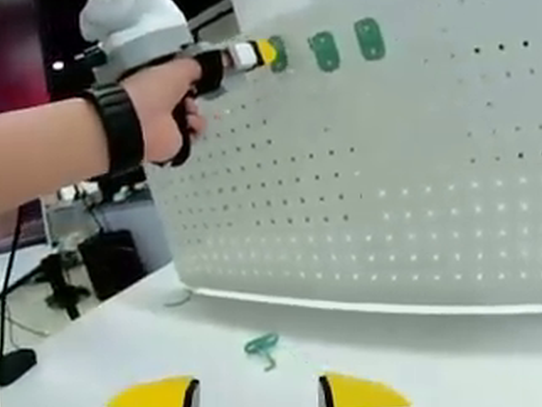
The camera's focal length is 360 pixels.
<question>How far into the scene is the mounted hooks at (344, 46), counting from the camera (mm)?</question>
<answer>approximately 342 millimeters</answer>
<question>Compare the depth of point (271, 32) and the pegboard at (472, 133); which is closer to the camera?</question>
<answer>the pegboard at (472, 133)</answer>
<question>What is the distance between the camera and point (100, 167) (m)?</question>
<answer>approximately 0.198 meters</answer>
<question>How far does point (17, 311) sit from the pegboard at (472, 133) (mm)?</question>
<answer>approximately 3874 millimeters</answer>
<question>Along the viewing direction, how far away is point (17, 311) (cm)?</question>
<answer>approximately 279.1 centimeters</answer>
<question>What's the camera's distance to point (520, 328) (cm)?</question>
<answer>approximately 29.2 centimeters</answer>
